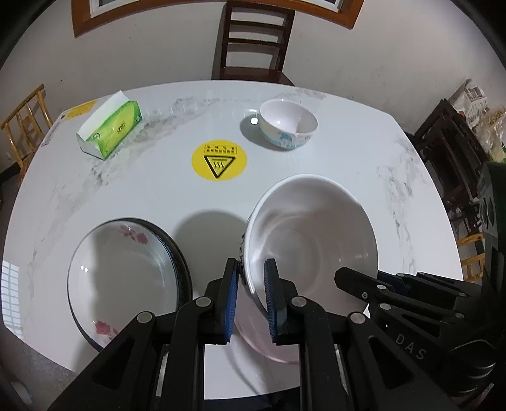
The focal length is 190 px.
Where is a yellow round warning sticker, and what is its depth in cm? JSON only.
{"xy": [218, 160], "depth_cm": 33.1}
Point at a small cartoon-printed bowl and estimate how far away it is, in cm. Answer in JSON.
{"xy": [287, 124], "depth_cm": 38.9}
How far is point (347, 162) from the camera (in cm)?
38.4
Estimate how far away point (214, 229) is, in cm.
27.6
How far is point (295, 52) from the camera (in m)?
0.801
